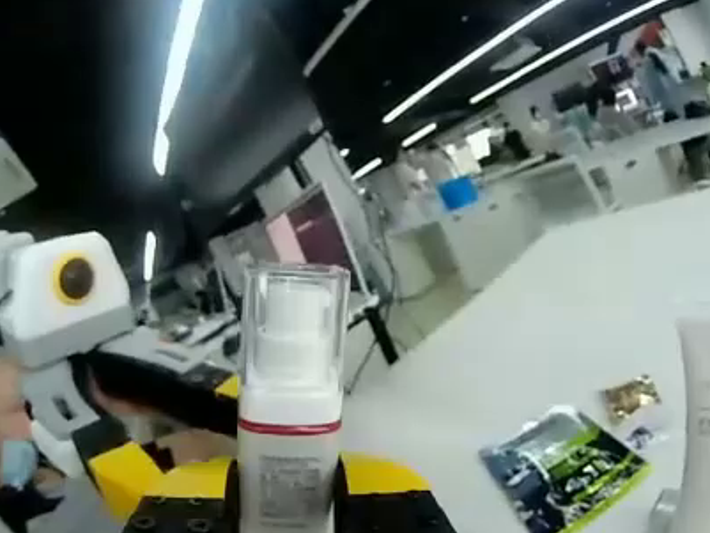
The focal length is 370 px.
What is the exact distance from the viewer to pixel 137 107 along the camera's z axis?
2378 millimetres

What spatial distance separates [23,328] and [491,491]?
38.7 centimetres

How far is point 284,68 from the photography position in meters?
0.542

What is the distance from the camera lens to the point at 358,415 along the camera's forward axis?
57.4 centimetres

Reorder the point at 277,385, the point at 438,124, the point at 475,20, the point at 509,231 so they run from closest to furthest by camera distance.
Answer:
the point at 277,385, the point at 509,231, the point at 475,20, the point at 438,124

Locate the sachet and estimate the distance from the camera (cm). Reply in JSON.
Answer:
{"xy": [563, 475], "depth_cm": 26.5}

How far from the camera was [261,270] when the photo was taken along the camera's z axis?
92 millimetres

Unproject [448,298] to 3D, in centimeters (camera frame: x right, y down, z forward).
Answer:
(84.3, 27.2, 328.1)

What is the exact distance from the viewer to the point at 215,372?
0.551ft

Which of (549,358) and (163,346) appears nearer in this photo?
(163,346)

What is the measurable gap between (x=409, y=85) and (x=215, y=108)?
455.0cm

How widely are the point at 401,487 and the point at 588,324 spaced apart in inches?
21.30

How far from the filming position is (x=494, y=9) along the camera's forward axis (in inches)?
132.48

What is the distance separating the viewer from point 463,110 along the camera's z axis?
4660mm

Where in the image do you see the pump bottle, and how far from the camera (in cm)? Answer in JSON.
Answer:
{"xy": [291, 434], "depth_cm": 8.9}

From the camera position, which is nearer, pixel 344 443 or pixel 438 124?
pixel 344 443

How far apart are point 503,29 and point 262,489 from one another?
5.116 m

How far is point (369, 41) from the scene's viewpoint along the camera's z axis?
3.514m

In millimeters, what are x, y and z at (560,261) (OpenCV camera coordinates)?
(501, -21, 814)
